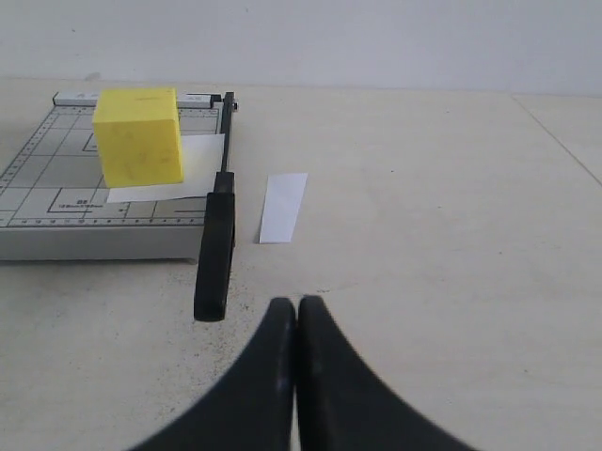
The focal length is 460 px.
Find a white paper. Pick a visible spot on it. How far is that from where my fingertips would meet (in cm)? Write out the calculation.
Where the fingertips would meet: pixel (297, 329), depth ≈ 12.0 cm
White paper: pixel (285, 187), depth ≈ 46.1 cm
Forward = object depth - fingertip depth = 46.1 - 12.0 = 34.1 cm
Right of the fingertips ≈ -1.4 cm
Down from the fingertips ≈ -5.1 cm
Total distance = sqrt(forward^2 + right^2 + down^2) = sqrt(34.1^2 + (-1.4)^2 + (-5.1)^2) = 34.5 cm
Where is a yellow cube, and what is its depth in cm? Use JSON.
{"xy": [136, 122], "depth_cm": 35.2}
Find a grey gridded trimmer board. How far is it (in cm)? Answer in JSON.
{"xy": [57, 216], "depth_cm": 35.0}
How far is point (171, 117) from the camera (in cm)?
35.8
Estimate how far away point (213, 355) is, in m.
0.305
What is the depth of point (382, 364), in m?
0.307
